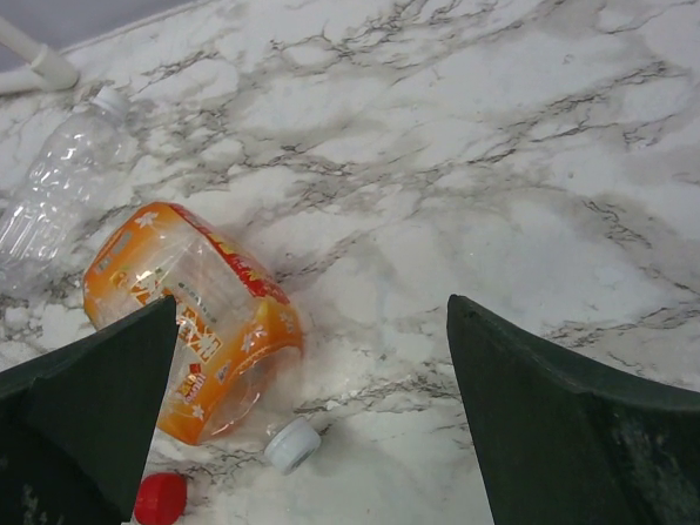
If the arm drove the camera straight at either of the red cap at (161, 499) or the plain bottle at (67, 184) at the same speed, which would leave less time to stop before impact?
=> the red cap
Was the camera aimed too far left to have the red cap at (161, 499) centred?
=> no
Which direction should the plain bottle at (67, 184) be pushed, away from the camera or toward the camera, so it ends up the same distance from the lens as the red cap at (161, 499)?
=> toward the camera
